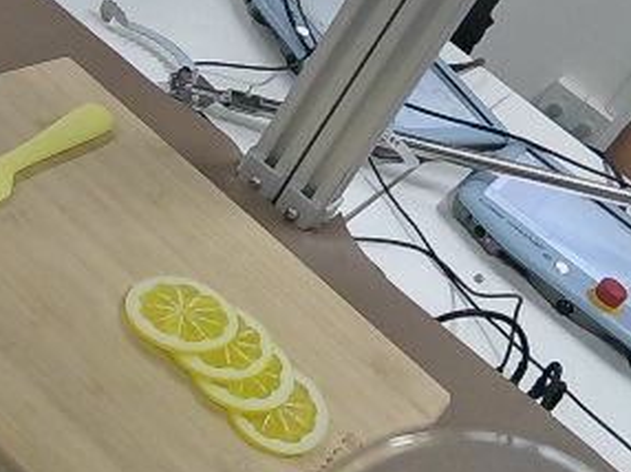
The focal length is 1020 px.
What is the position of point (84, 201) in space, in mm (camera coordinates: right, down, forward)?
(-128, -19, 575)

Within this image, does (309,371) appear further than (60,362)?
Yes

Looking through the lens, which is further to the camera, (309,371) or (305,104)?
(305,104)

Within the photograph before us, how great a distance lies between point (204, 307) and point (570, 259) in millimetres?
543

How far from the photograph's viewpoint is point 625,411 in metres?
0.904

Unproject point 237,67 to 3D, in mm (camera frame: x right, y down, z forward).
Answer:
(-77, -166, 999)

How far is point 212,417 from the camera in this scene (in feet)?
1.661

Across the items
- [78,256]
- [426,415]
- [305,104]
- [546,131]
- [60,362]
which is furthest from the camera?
[546,131]

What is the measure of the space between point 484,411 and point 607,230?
50.0cm

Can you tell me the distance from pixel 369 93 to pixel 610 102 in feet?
6.612

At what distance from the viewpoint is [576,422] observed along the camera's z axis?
857mm

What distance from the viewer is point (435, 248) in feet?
3.100

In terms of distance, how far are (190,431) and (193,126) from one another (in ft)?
0.862

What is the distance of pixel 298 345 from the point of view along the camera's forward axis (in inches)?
22.58

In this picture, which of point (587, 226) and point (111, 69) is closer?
point (111, 69)

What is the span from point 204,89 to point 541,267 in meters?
0.357

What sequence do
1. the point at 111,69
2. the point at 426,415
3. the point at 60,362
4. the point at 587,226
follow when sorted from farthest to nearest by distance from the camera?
the point at 587,226, the point at 111,69, the point at 426,415, the point at 60,362

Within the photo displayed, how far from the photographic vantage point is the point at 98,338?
0.509 metres

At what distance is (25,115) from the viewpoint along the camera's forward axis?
602 millimetres

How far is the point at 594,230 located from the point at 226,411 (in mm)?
654

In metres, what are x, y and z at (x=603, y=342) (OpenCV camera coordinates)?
(0.274, 0.102, 0.966)

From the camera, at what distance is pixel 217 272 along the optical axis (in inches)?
23.05

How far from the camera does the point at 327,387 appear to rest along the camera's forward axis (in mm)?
561
